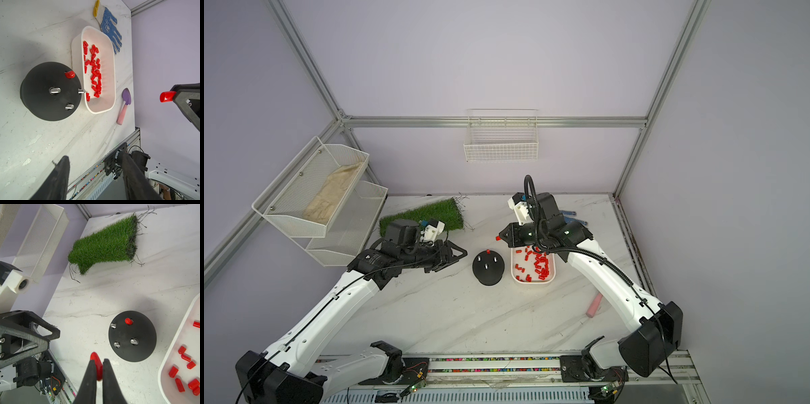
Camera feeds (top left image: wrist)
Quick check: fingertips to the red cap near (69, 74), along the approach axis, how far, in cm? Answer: 13.7 cm
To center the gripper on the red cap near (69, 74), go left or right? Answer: Left
